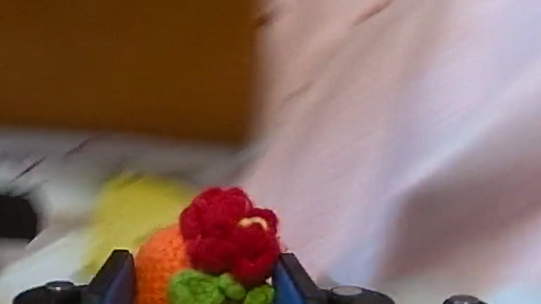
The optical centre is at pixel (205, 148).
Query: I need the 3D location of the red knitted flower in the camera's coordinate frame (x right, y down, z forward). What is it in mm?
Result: (7, 25, 137)
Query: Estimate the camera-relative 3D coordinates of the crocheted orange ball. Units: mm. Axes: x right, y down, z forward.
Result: (-12, 32, 141)
